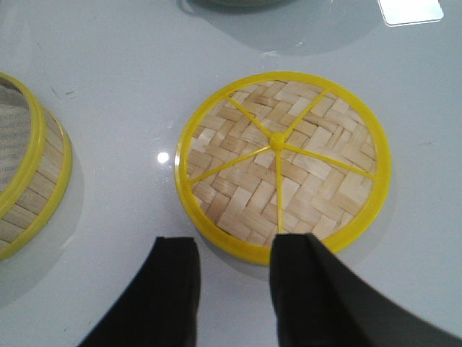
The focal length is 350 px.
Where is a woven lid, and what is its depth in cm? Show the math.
Position in the image: (283, 153)
Endpoints: (177, 184), (387, 146)
Span in pixels = √((387 − 177)² + (184 − 146)²) = 213 px
Real span ≈ 21.5 cm
Depth = focal length × real span ÷ span in pixels = 350 × 21.5 ÷ 213 = 35.3 cm
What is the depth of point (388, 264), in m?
0.328
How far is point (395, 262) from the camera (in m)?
0.328
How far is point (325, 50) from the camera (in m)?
0.449
